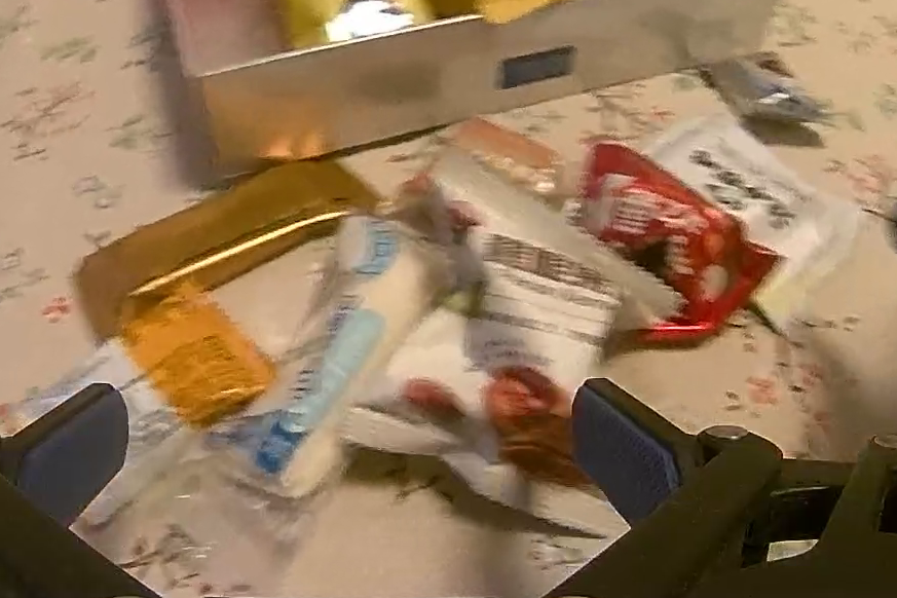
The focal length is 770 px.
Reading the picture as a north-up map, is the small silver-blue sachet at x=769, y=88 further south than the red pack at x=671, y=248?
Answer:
no
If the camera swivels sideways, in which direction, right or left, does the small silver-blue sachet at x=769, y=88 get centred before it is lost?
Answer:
right
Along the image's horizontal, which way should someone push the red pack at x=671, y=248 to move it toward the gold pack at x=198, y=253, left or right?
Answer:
left
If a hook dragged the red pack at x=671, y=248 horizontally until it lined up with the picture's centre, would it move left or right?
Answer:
left
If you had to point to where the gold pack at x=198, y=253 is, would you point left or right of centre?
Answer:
left
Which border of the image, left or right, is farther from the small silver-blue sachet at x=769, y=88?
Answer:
left
